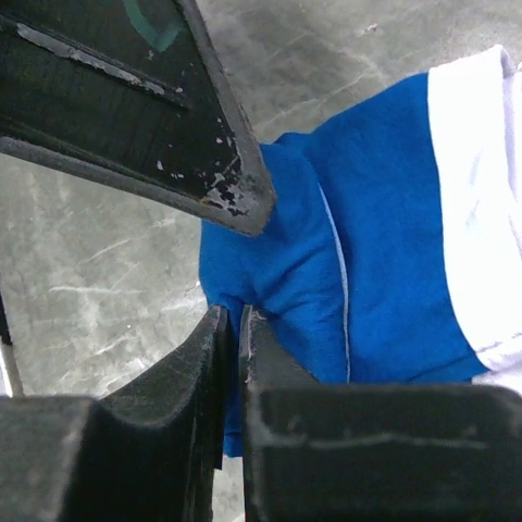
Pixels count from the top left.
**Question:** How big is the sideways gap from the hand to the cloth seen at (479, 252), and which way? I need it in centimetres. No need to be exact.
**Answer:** Right by 6 cm

